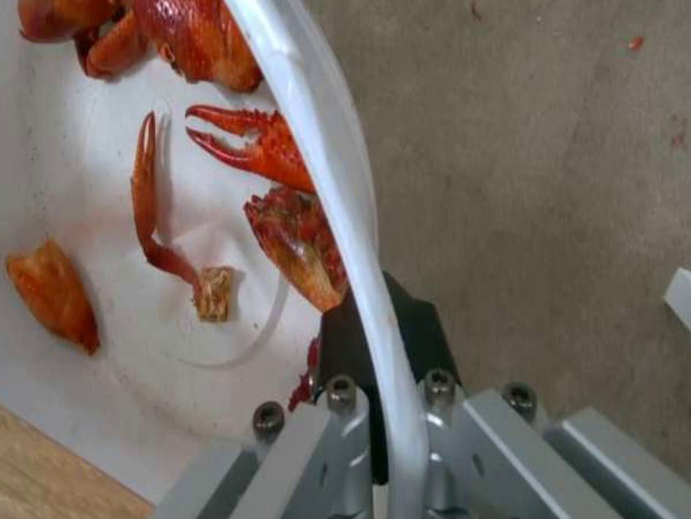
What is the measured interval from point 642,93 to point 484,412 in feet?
2.499

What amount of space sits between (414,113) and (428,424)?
709 millimetres

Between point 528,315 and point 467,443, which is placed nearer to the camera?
point 467,443

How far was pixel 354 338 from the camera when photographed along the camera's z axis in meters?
0.111

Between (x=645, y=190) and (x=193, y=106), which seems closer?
(x=193, y=106)

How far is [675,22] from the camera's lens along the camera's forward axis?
0.605 metres

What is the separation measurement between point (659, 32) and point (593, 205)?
0.728ft

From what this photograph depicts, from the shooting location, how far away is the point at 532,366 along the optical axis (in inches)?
31.52

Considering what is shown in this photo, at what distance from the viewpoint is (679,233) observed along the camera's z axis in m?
0.668

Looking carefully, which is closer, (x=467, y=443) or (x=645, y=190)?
(x=467, y=443)

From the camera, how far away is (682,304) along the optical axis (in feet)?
2.095

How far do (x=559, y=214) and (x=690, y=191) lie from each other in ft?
0.652

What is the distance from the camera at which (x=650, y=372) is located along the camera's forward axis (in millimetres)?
733

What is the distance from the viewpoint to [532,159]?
70.8 cm

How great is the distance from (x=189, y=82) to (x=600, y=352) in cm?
84.7

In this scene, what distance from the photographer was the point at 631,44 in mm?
626

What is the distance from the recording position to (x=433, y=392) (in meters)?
0.097

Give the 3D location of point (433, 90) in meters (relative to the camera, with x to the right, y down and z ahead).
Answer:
(0.169, -0.243, 0.731)

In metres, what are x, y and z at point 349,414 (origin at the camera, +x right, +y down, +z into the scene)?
(0.001, 0.029, 0.093)

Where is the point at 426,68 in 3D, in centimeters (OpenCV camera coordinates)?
(15.4, -27.3, 72.5)

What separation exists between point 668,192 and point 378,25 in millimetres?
562

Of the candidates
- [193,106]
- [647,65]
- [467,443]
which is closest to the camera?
[467,443]

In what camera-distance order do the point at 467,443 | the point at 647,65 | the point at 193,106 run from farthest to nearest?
the point at 647,65 → the point at 193,106 → the point at 467,443
